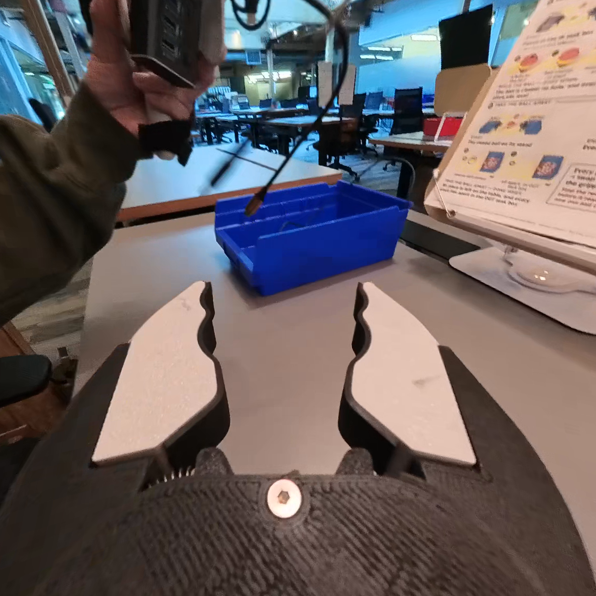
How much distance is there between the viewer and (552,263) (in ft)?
1.612

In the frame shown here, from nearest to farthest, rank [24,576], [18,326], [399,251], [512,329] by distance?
[24,576] → [512,329] → [399,251] → [18,326]

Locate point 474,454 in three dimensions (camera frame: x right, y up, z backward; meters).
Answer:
(0.038, -0.033, -0.063)

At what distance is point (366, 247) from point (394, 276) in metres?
0.069

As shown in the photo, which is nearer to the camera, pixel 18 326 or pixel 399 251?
pixel 399 251

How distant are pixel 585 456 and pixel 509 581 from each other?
0.984 ft

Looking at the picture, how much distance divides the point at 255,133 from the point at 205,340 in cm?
518.4

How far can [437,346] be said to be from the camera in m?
0.091

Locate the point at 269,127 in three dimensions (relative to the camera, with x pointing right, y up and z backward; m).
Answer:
(-0.383, 2.226, -3.723)

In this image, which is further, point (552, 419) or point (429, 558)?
point (552, 419)

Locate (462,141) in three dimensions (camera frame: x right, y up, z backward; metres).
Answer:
(0.242, 0.232, -0.437)

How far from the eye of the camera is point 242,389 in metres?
0.299

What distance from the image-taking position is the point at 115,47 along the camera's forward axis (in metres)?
0.226

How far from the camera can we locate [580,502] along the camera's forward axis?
0.217 meters

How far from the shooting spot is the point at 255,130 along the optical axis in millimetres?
4385

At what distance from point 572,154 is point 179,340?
1.526 feet

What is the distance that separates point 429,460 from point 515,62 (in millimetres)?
557

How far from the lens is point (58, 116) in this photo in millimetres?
4613

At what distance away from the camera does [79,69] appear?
473.5 cm

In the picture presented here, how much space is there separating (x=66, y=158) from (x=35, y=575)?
0.331 metres

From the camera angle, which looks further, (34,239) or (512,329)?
(512,329)

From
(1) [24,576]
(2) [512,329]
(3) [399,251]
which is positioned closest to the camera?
(1) [24,576]

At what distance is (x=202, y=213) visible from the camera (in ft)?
2.574
